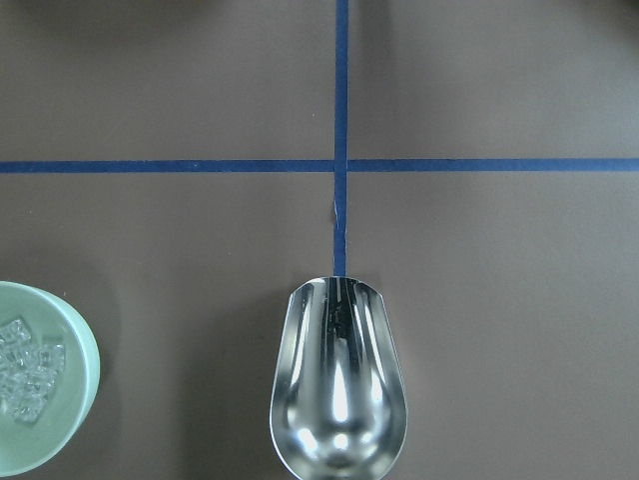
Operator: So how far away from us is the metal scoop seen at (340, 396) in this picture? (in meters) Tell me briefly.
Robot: 0.341 m or so.
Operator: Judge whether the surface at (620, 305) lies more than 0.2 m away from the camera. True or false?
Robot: true
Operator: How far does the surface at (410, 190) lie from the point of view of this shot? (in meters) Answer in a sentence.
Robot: It's 0.371 m away.
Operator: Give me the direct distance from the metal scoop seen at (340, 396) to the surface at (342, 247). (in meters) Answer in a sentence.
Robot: I get 0.114 m.
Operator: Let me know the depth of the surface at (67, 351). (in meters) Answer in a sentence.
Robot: That's 0.375 m.
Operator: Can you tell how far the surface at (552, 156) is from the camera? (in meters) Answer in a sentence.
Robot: It's 0.367 m away.
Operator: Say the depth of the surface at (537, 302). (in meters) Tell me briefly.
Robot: About 0.364 m from the camera.
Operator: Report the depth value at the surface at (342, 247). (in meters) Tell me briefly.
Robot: Around 0.372 m.
